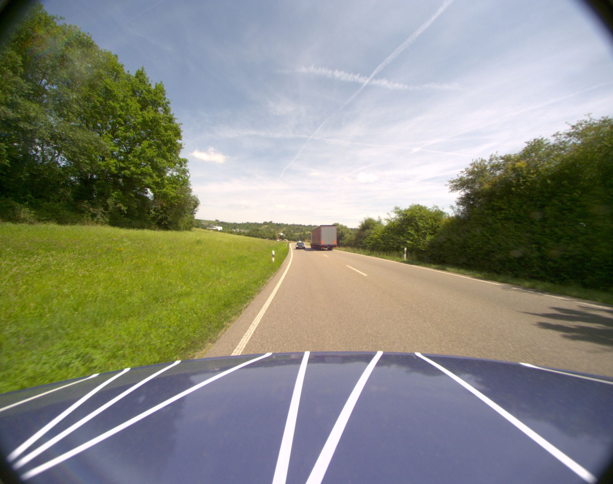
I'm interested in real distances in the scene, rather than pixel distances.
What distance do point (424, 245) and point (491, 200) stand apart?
574 cm

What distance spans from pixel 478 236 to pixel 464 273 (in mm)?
2508

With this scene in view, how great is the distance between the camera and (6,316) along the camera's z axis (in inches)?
149

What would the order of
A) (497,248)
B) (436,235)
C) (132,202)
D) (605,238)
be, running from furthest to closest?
(132,202), (436,235), (497,248), (605,238)

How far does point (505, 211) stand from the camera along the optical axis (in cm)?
1033

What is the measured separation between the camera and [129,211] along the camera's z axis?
77.7 ft

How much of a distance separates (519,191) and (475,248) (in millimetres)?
2940

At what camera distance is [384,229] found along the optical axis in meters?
25.1

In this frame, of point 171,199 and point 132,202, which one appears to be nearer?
point 132,202

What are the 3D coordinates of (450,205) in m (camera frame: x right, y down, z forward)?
(9.17, -2.47, 13.86)

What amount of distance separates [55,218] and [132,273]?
15.2 meters

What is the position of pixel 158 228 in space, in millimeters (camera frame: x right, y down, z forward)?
(-21525, -2340, 31046)

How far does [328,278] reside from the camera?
9.43m

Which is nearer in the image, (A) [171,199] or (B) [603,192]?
(B) [603,192]

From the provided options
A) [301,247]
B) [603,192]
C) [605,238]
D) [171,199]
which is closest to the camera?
[605,238]

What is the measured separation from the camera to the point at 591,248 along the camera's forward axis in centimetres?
668

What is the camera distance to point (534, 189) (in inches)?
341

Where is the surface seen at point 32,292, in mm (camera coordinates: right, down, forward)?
(-6223, 1098, 4872)

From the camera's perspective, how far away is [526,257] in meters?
8.59

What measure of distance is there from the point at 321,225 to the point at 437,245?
65.5ft

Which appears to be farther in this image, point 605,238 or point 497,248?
point 497,248

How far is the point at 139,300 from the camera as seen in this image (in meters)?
5.55

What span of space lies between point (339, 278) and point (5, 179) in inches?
860
